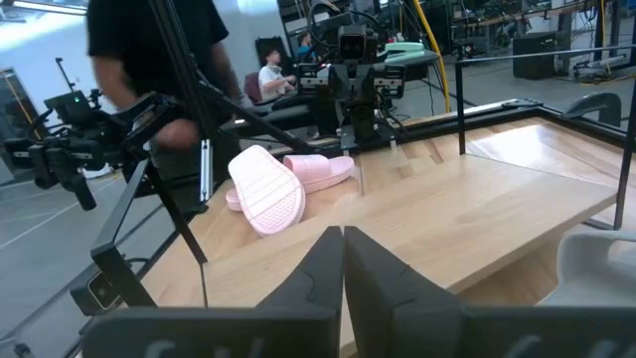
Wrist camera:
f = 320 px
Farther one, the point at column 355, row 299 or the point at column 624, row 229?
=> The point at column 624, row 229
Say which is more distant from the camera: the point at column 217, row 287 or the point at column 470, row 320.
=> The point at column 217, row 287
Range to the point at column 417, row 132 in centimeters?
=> Approximately 74.7cm
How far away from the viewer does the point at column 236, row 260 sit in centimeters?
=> Approximately 37.3cm
